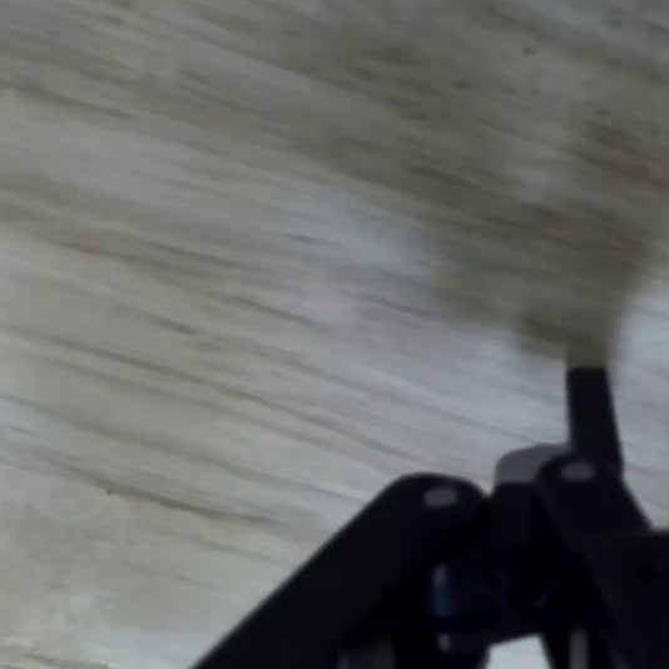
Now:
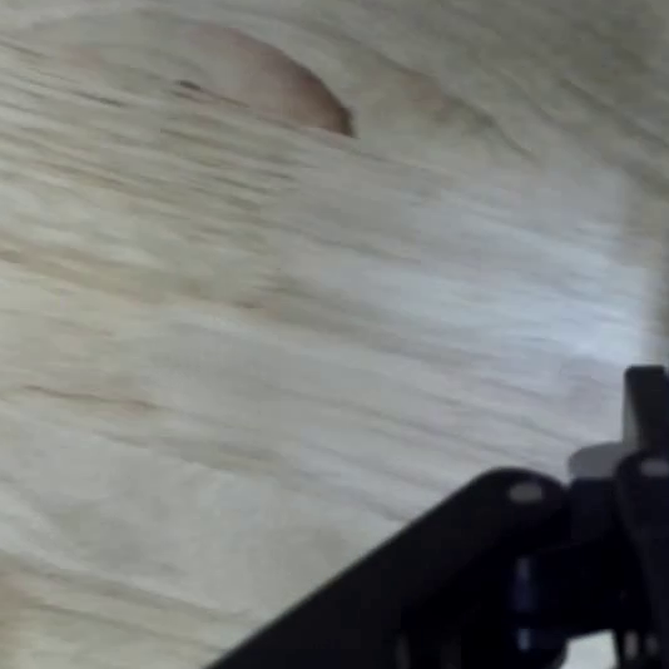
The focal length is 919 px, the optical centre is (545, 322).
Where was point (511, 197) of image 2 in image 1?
[256, 13]
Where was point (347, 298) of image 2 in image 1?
[13, 167]
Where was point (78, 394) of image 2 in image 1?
out of view
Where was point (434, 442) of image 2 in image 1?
[166, 387]
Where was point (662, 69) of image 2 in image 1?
out of view
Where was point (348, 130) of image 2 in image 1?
out of view
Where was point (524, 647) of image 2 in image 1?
on the gripper
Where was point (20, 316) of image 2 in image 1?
out of view
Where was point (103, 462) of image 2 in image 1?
out of view
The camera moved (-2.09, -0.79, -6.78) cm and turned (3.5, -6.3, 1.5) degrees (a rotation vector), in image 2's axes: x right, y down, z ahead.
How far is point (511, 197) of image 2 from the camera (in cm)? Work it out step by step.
Match in image 1: (256, 13)
Lens distortion: small
With the camera's turn undone = (256, 13) rotated by (-3.5, 6.3, -1.5) degrees = (361, 88)
Disparity in x = 361 - 511 = -150 px
Pixels from centre = 361 - 545 = -184 px
Depth = (focal length * move right - pixels from centre * move ahead) / disparity = (919 * (-2.09) - (-184) * (-6.78)) / (-150) = (-1920.71 - 1247.52) / (-150) = -3168.23 / (-150) = 21.1 cm
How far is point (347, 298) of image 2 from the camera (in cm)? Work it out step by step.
Match in image 1: (13, 167)
Lens distortion: small
With the camera's turn undone = (13, 167) rotated by (-3.5, 6.3, -1.5) degrees = (141, 243)
Disparity in x = 141 - 347 = -206 px
Pixels from centre = 141 - 545 = -404 px
Depth = (focal length * move right - pixels from centre * move ahead) / disparity = (919 * (-2.09) - (-404) * (-6.78)) / (-206) = (-1920.71 - 2739.12) / (-206) = -4659.83 / (-206) = 22.6 cm
